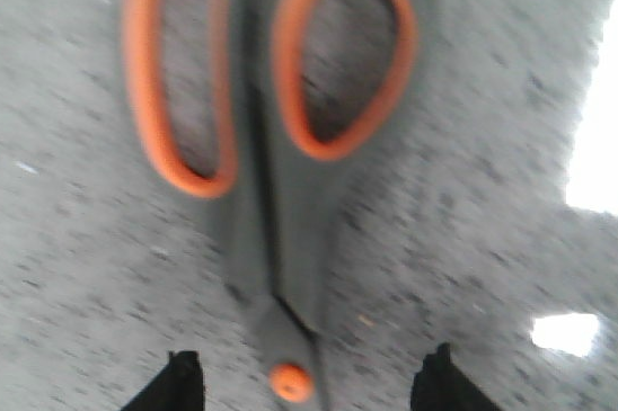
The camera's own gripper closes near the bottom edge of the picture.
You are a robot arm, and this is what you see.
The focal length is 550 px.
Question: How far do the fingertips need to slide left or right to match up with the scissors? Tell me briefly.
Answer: From here, 1cm left.

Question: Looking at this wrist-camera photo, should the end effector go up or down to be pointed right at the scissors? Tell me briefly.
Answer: Head up to aim at the scissors.

